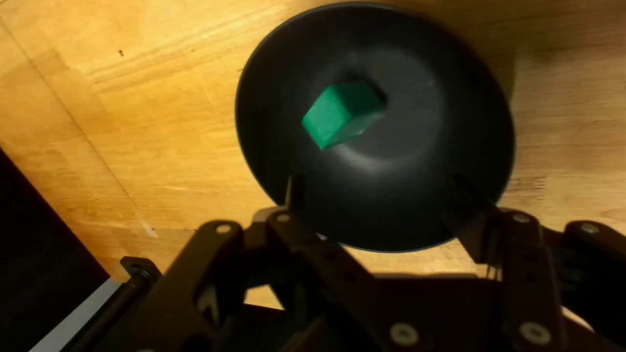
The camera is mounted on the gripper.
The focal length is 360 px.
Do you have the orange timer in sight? no
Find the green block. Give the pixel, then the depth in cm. x=342, y=115, 22.4 centimeters
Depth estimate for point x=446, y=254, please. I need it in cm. 32.1 centimeters
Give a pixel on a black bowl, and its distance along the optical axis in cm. x=416, y=190, 25.7 centimeters
